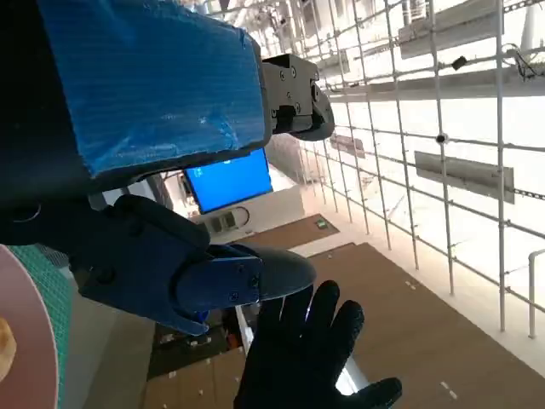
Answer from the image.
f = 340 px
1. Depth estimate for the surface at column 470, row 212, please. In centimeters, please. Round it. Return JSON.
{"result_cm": 287}
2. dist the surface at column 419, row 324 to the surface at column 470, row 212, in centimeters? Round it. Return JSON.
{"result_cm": 110}
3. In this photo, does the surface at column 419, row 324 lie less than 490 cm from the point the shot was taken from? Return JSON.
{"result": true}
